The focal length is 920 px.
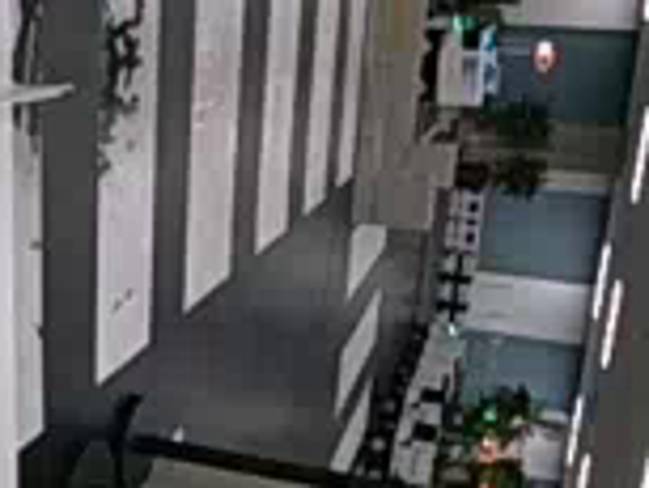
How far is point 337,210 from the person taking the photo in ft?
20.276

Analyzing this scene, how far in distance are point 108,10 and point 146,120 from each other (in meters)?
0.431

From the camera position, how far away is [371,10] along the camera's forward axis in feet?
20.931

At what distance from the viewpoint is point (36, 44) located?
205.7 centimetres

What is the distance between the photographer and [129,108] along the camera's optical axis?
2.625 meters

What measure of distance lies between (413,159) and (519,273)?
6897 mm

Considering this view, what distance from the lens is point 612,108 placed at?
1402.2cm

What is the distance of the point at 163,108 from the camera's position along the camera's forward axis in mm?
2874

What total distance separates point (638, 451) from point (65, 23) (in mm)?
8530

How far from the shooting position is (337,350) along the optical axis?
695.3 cm

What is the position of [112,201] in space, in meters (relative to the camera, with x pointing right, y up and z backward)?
(-0.605, 0.121, -2.567)

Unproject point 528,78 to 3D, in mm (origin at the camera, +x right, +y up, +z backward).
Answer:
(2889, 2407, -14206)

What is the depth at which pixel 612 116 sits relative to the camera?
1403.1 centimetres

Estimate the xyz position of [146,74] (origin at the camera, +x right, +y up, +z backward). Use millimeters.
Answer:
(-534, 505, -2712)

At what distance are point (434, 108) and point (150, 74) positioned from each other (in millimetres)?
7254

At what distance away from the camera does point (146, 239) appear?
2.873 metres
